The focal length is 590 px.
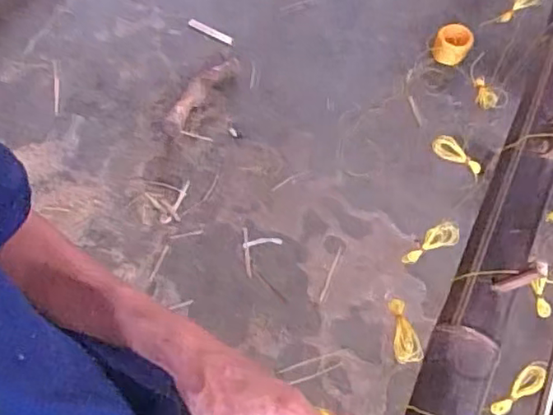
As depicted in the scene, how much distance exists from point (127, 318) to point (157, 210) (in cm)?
115.0

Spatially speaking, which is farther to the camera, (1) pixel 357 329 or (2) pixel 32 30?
(2) pixel 32 30

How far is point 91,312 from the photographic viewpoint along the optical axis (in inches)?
16.25

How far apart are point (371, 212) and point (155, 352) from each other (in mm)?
1211

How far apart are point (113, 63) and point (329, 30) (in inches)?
26.24

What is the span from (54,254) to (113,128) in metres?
1.285

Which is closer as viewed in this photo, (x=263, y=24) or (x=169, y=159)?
(x=169, y=159)

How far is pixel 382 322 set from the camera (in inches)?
55.29

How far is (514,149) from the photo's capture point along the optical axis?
612mm

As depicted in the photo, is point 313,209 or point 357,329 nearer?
point 357,329

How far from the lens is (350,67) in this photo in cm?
178.1

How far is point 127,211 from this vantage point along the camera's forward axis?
1536 mm

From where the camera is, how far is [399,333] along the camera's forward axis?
778 mm

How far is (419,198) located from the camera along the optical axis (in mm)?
1565

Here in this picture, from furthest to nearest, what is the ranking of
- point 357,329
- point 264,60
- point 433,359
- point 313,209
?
point 264,60 > point 313,209 > point 357,329 > point 433,359

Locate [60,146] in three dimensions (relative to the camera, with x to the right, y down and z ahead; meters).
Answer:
(-0.592, -0.168, 1.617)

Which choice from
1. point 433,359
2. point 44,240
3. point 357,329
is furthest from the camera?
point 357,329

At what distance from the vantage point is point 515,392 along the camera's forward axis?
0.819 m

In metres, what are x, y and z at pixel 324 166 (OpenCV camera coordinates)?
(0.133, -0.113, 1.644)

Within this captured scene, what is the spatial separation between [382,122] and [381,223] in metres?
0.317

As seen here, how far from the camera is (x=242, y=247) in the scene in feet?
4.922

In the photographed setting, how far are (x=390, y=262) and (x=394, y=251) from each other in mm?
41

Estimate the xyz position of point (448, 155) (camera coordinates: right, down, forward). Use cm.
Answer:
(29.2, -8.8, 100.7)
